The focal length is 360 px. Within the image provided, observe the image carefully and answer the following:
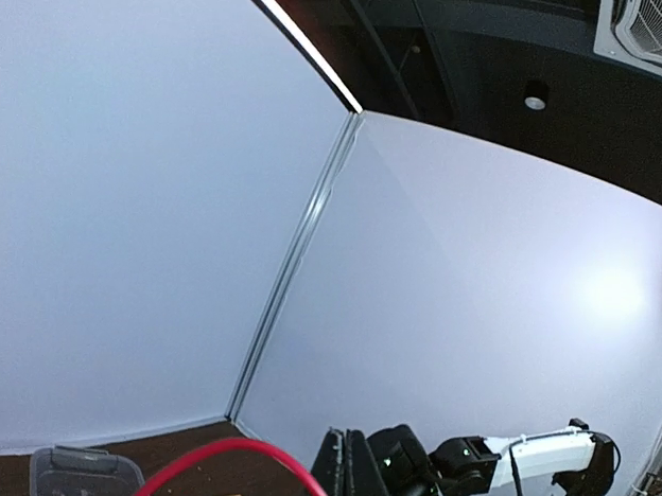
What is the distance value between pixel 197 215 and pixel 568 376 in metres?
0.840

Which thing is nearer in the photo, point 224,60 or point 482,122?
point 224,60

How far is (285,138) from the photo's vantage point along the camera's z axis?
0.808 metres

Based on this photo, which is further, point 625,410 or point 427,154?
point 427,154

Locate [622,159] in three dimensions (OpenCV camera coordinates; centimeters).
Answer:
(230.4, -73.1, 212.9)

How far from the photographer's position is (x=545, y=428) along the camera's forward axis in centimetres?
60.2

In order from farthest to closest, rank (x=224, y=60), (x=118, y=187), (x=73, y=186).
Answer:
1. (x=224, y=60)
2. (x=118, y=187)
3. (x=73, y=186)

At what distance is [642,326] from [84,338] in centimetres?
111.2

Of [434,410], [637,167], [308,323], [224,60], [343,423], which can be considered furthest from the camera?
[637,167]

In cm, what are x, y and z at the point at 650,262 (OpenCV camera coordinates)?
(69.8, 2.4, 56.3)

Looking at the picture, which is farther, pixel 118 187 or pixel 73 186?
pixel 118 187

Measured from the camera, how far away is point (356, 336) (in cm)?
84.6

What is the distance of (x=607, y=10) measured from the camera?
3.572ft

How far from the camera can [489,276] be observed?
2.417 feet

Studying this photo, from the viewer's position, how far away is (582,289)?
0.632 m

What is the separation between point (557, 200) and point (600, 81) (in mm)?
1855

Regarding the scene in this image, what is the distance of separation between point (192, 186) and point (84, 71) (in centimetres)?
30.2

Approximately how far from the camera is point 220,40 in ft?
1.862

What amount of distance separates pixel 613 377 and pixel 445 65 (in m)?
2.647

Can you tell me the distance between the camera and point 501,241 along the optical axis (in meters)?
0.739

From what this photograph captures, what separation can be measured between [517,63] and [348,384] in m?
2.405

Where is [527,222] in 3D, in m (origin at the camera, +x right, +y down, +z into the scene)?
(0.442, -0.061, 0.719)

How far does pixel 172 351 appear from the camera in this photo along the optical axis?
2.364ft
